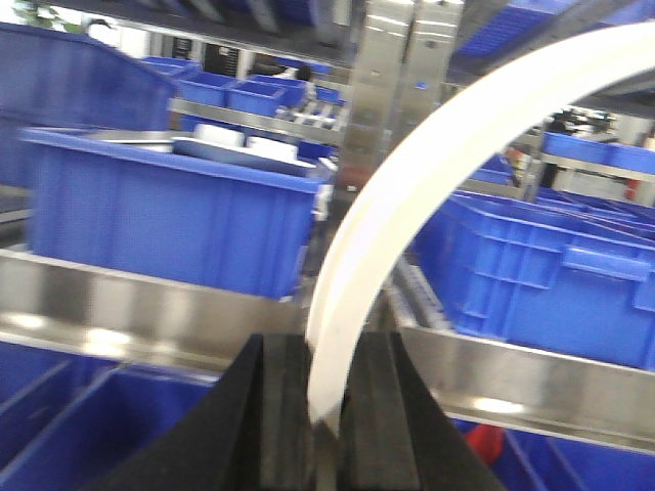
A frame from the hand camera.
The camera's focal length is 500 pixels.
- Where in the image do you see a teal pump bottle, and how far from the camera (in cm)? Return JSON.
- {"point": null, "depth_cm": null}
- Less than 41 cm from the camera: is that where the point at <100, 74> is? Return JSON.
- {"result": false}
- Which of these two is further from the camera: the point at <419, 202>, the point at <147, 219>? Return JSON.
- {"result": "point at <147, 219>"}
